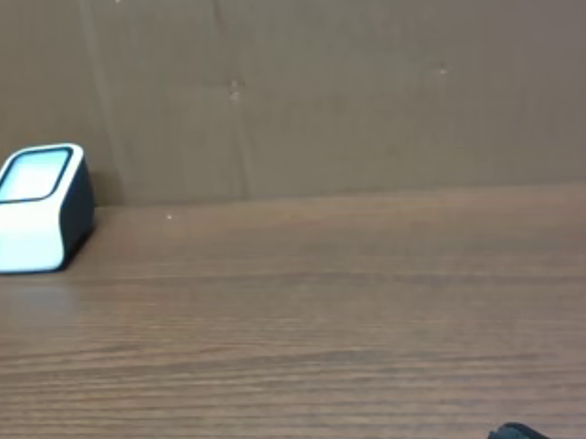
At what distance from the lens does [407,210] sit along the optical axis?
0.586 metres

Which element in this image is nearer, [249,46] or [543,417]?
[543,417]

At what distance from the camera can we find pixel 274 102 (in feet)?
1.998

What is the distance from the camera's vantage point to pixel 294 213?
605mm

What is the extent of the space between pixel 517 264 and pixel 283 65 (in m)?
0.273

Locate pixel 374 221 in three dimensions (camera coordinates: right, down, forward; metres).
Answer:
(0.070, 0.002, 0.573)

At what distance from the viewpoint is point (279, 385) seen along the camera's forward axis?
38.3cm

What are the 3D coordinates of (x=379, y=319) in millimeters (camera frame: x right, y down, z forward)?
(58, 69, 437)

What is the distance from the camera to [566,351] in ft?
1.282

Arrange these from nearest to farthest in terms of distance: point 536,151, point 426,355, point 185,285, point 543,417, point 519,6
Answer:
point 543,417 < point 426,355 < point 185,285 < point 519,6 < point 536,151

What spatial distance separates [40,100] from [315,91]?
303 mm

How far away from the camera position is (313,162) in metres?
0.631

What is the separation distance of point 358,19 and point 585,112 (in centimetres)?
21.2

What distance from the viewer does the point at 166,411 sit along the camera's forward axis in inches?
14.53

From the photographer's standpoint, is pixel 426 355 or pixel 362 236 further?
pixel 362 236

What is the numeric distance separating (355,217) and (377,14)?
0.182m

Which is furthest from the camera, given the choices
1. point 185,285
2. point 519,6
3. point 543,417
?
point 519,6

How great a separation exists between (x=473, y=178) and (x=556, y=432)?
0.320 m

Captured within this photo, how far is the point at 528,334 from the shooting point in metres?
0.409

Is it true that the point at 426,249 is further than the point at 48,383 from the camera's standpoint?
Yes

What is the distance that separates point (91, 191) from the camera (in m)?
0.632

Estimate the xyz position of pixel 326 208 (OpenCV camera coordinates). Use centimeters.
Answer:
(3.0, -1.1, 61.0)

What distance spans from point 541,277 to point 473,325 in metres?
0.077
